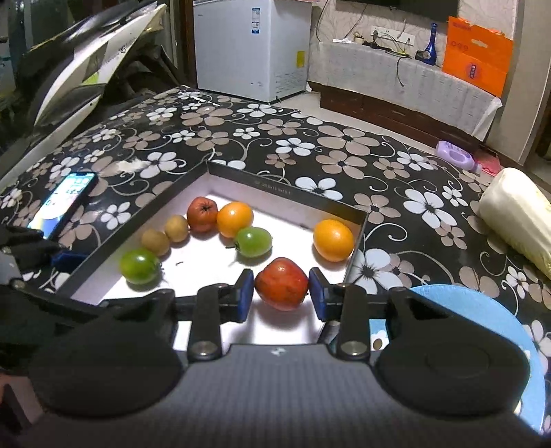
Q: is the red fruit seen at (282, 285) over 1 centimetre wide
(Y/N)
A: Y.
Q: Please compare the red fruit seen at (282, 285) and the phone seen at (62, 204) and say which is nearer to the camera. Tell me briefly.
A: That's the red fruit.
Q: How far is the red fruit seen at (282, 285) from the phone seen at (62, 204), in centimetres? Tell me briefly.
A: They're about 31.9 centimetres apart.
